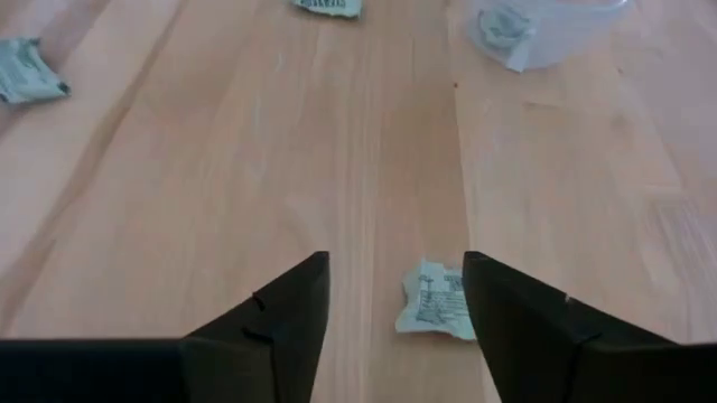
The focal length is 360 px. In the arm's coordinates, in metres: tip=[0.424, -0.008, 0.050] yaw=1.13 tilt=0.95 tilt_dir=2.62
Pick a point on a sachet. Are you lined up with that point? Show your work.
Sachet: pixel (440, 301)
Spot straight below the gripper: (372, 316)
Error right in the picture ≈ 0.028 m
Error up in the picture ≈ 0.004 m
Picture right, in the arm's axes = (cos(yaw), sin(yaw)) = (cos(1.13), sin(1.13)) = (0.427, 0.904)
Picture up, in the arm's axes = (-sin(yaw), cos(yaw)) = (-0.904, 0.427)
Move = error right × picture right + error up × picture up = 0.028 × (0.427, 0.904) + 0.004 × (-0.904, 0.427) = (0.008, 0.027) m
Goal = tip + move = (0.424, -0.008) + (0.008, 0.027) = (0.432, 0.019) m
Length of the move = √(0.008² + 0.027²) = 0.028 m
Lined up (within 0.02 m)? 0.028 ≥ 0.02, so no
